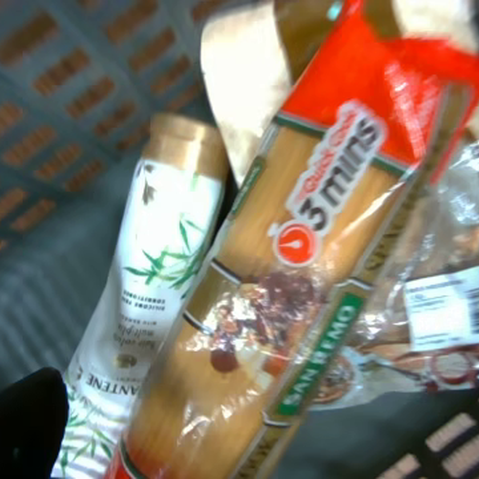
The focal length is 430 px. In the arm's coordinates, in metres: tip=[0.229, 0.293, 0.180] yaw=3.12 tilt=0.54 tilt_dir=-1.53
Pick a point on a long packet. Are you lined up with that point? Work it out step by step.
Long packet: at (367, 124)
Where the gripper would land: (285, 333)
Error right in the picture ≈ 0.034 m
Error up in the picture ≈ 0.090 m
Picture right, in the arm's axes = (cos(yaw), sin(yaw)) = (cos(3.12), sin(3.12)) = (-1.000, 0.022)
Picture up, in the arm's axes = (-sin(yaw), cos(yaw)) = (-0.022, -1.000)
Move = error right × picture right + error up × picture up = 0.034 × (-1.000, 0.022) + 0.090 × (-0.022, -1.000) = (-0.036, -0.089) m
New position = tip + move = (0.229, 0.293) + (-0.036, -0.089) = (0.193, 0.204) m
Length of the move = √((-0.036)² + (-0.089)²) = 0.096 m
Lined up (within 0.02 m)? 0.096 ≥ 0.02, so no
